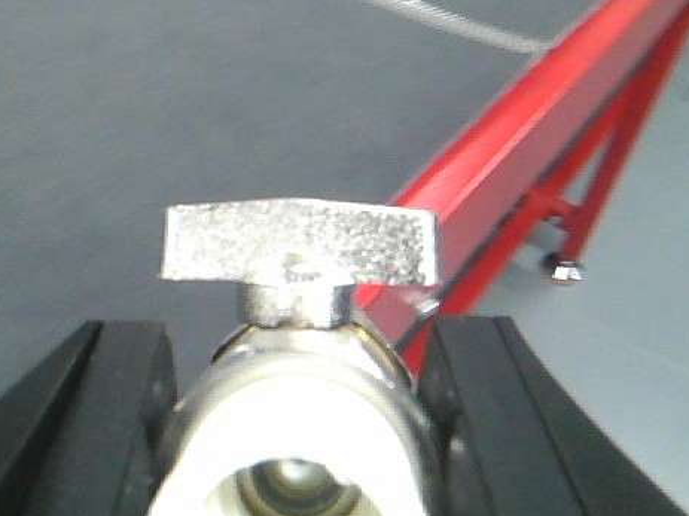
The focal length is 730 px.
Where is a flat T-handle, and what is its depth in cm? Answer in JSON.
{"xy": [299, 244], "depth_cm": 11.5}
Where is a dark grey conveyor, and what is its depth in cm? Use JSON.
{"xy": [51, 55], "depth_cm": 60.5}
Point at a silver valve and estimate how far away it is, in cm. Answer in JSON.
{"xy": [299, 429], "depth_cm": 9.2}
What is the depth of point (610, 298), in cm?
192.2
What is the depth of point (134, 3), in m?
0.674
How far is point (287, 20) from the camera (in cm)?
65.6
